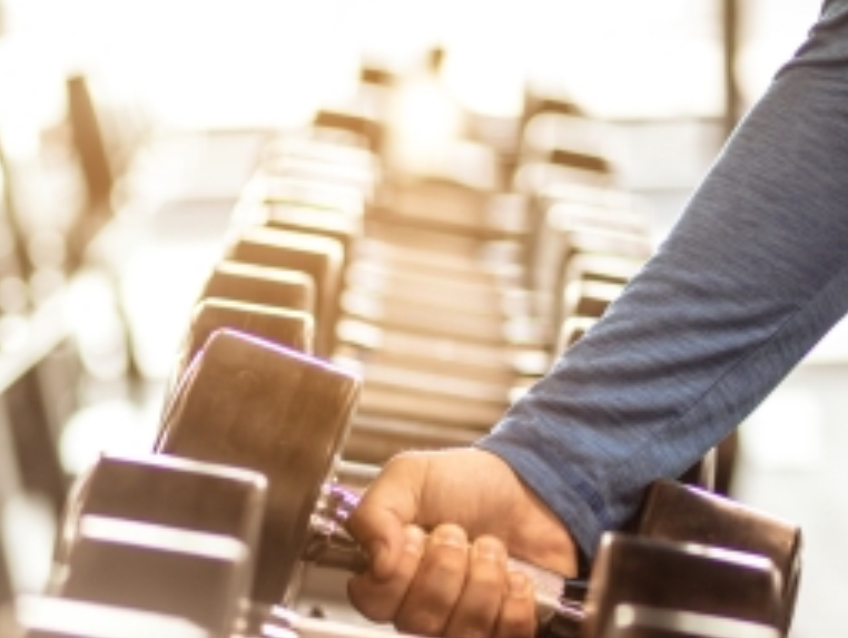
Prompt: which one is more distant the dumbbell handle near (358, 559) or the spot at (105, 579)
Response: The dumbbell handle near (358, 559) lies farther out.

Prompt: I want to know how far the spot at (829, 235) is from the spot at (218, 412). (Unit: feet)
Response: 0.9 ft or so.

Prompt: need distance the spot at (449, 489) to the spot at (105, 579)
(Unit: feet)
Response: Just about 0.9 ft.

Prompt: Less than 9 ft between the lens and the spot at (218, 412)? Reply YES or NO.
Response: YES

Prompt: How far is the spot at (829, 235) from me, looking through this camera? (Unit: feet)
Response: Its depth is about 4.2 ft.

